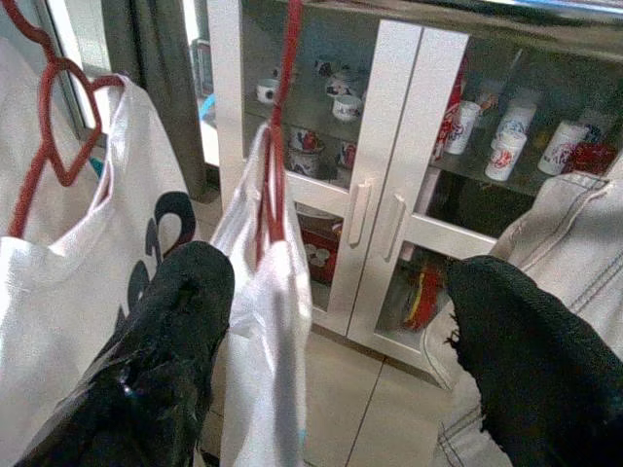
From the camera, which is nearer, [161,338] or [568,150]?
[161,338]

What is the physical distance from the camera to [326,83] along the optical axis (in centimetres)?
78.3

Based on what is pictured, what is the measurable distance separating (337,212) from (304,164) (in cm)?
19.6

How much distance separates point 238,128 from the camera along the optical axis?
80.0 centimetres

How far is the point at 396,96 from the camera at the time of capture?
62.4cm

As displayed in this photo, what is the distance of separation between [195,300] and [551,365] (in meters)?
0.07

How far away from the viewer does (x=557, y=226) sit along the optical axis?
258 mm

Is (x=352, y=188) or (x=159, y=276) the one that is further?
(x=352, y=188)

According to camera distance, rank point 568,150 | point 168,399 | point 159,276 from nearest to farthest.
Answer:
point 168,399 < point 159,276 < point 568,150

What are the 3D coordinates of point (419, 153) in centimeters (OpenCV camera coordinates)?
(18.1, -13.0, 67.4)

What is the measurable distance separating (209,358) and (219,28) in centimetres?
72.4

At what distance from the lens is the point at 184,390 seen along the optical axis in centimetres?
6.3

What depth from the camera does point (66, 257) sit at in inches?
8.68

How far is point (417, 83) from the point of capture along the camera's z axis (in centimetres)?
59.9

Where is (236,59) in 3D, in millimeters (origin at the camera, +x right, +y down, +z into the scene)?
(-139, -305, 708)

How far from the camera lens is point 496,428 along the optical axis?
0.08 m

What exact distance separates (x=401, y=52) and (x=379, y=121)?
117 mm

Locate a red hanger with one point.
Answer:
[277,147]
